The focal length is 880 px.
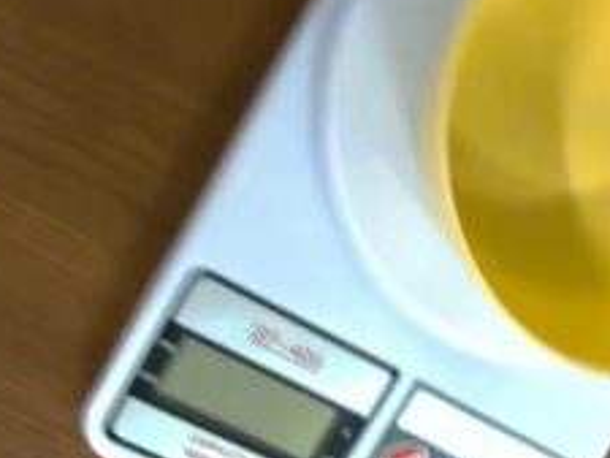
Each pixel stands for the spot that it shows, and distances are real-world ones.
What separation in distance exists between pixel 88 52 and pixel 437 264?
11.3cm

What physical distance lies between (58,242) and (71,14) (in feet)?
0.206

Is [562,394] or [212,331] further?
[562,394]

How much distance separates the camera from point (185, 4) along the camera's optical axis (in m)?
0.262

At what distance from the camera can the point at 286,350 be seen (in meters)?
0.253

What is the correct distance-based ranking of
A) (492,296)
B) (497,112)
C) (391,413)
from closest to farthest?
(492,296) → (497,112) → (391,413)

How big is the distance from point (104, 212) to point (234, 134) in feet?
0.143

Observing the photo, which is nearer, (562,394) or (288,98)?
(288,98)

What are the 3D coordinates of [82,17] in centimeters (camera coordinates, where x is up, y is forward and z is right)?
(5.7, 25.6, -6.0)

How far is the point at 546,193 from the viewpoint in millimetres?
244

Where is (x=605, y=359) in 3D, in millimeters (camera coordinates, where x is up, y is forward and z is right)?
(-32, 212, 75)

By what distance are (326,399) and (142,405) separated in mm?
52

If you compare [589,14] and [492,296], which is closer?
[492,296]

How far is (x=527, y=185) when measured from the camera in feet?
0.797

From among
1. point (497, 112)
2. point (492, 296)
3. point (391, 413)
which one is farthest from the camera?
point (391, 413)

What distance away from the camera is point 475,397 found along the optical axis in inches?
10.43

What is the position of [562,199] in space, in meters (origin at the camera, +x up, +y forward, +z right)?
(0.008, 0.246, 0.073)

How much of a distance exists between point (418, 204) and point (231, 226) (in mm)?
51

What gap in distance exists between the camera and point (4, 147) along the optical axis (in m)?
0.254

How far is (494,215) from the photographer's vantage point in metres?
0.240

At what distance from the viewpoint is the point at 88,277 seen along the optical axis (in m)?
0.260

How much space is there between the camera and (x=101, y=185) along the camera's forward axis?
260 mm

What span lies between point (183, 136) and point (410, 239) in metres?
0.074
